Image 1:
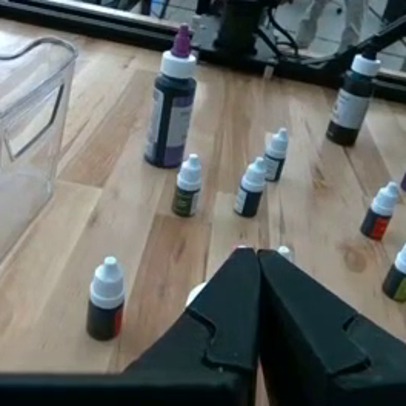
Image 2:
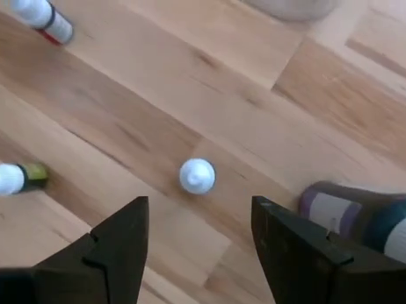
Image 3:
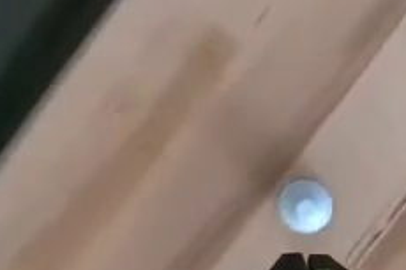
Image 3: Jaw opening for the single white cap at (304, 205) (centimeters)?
~1.9 centimetres
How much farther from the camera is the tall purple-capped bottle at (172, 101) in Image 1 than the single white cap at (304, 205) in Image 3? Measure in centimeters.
20.8 centimetres
